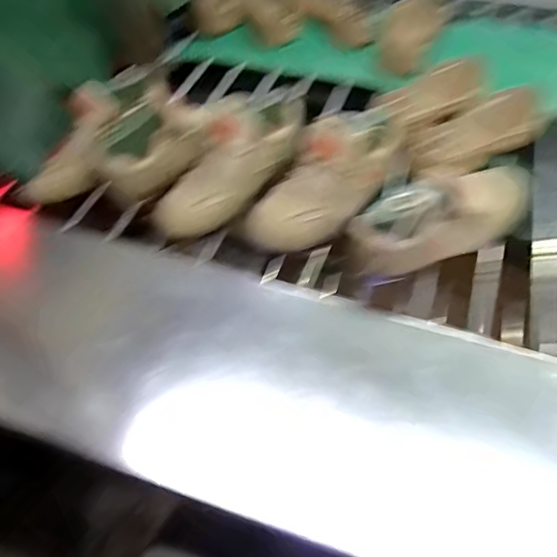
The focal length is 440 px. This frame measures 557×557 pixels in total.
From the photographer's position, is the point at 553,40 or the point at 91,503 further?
the point at 91,503

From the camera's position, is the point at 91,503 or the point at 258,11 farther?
the point at 91,503

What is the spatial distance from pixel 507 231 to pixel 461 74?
40.4cm

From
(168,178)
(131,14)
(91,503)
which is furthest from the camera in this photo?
(91,503)

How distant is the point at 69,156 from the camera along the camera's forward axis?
610mm

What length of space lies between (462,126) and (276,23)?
0.423 metres

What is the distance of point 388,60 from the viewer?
0.841 meters

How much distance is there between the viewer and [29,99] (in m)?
0.584

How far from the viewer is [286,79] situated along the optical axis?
79.3 cm

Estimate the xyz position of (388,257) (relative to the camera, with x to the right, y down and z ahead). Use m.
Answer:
(0.127, -0.024, 0.506)

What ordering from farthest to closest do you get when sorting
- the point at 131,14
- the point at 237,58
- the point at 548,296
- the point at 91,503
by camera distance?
the point at 91,503 → the point at 237,58 → the point at 131,14 → the point at 548,296

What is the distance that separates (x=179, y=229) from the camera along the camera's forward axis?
0.593 m

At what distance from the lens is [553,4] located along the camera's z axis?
889 millimetres

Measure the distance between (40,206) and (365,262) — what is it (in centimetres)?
46.5

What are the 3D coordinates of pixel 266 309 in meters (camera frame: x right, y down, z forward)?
(-0.014, 0.036, 0.502)

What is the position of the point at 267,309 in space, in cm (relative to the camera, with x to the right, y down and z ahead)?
(-1.2, 3.5, 50.2)

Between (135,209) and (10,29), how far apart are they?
272 mm

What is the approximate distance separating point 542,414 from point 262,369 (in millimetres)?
281

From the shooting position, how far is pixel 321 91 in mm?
806

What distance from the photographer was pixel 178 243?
0.606m

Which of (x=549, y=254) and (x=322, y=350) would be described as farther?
(x=549, y=254)

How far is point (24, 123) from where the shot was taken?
58.9 centimetres

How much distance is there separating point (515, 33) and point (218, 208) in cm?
72.3
